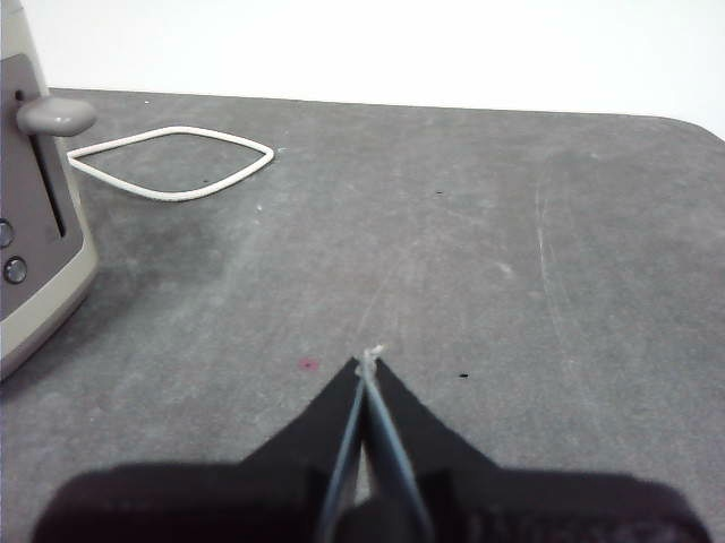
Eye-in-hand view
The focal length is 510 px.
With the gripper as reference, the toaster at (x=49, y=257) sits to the left.
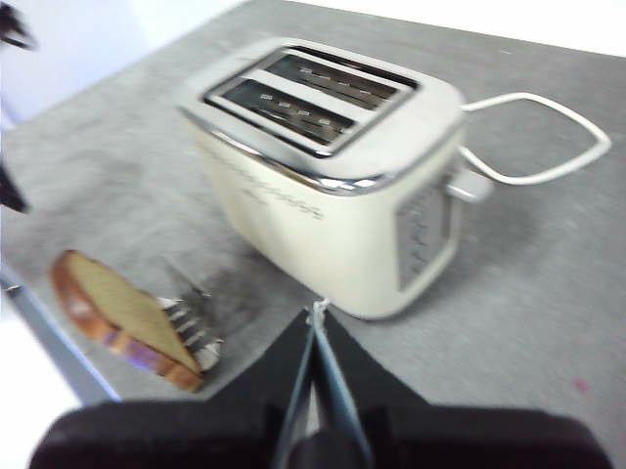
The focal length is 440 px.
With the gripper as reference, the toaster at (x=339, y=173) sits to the right.
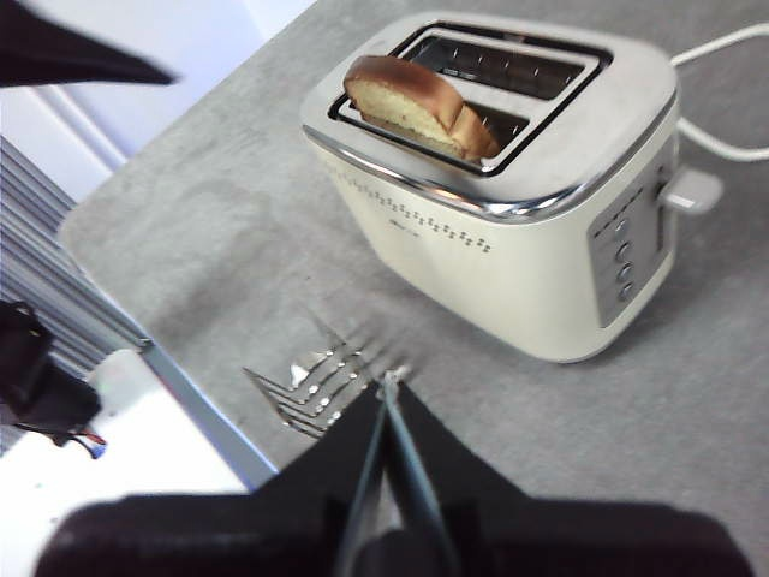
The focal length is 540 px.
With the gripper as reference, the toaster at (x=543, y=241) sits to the right.
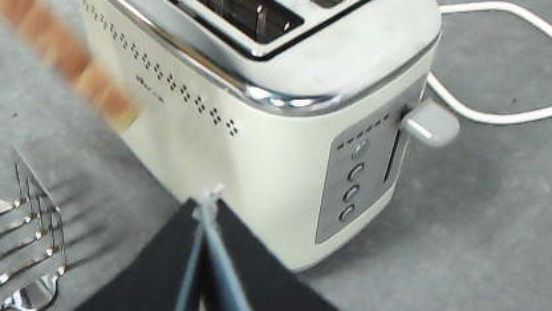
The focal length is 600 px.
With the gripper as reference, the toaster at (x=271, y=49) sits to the right.
